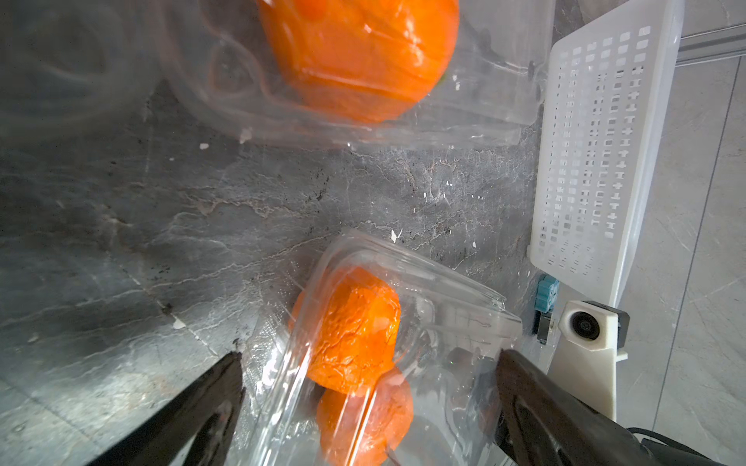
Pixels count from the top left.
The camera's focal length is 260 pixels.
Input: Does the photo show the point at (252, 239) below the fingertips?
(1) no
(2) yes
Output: 1
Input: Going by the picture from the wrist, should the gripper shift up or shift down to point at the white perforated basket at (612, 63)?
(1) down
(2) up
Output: 2
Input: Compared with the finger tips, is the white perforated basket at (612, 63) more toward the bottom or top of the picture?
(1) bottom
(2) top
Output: 2
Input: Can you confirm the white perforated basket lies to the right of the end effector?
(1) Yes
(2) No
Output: 1
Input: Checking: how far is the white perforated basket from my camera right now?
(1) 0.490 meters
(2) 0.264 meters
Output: 2
